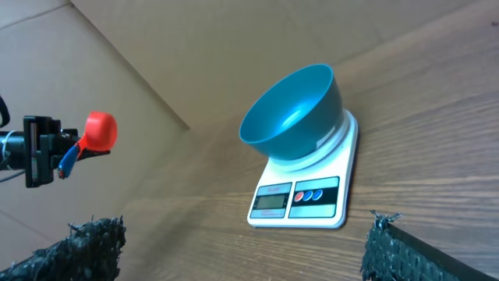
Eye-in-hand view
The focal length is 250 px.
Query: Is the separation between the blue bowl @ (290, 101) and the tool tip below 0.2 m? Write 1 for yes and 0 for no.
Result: 0
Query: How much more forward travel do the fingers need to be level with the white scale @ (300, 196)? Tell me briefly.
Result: Something like 0.205 m.
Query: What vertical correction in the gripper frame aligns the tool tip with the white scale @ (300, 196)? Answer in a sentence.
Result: It's 0.138 m down.
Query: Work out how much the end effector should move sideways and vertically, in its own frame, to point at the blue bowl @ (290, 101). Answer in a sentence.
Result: It's 0.073 m to the right and 0.054 m down in the gripper's frame.
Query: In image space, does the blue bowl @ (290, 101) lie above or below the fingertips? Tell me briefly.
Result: The blue bowl @ (290, 101) appears above the fingertips in the 2D image.
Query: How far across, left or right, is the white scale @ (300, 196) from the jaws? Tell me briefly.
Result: From here, 0.070 m to the right.
